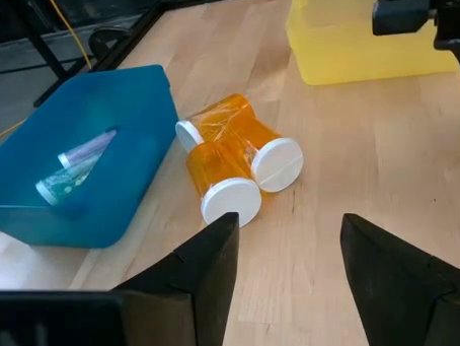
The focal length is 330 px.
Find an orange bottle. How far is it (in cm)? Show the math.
Pixel: (229, 191)
Endpoints: (198, 192), (247, 176)
Span in the image = sqrt((247 - 198)**2 + (192 - 176)**2) = 52 px
Actual span ~ 3.9 cm
Distance = focal length * actual span / span in the image = 330 * 3.9 / 52 = 24.8 cm
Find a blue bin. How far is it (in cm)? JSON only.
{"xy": [121, 98], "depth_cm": 37.7}
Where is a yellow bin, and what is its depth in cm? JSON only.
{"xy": [343, 55], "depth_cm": 33.0}
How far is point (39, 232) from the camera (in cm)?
26.2
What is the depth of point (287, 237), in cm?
24.1
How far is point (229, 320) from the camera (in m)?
0.21
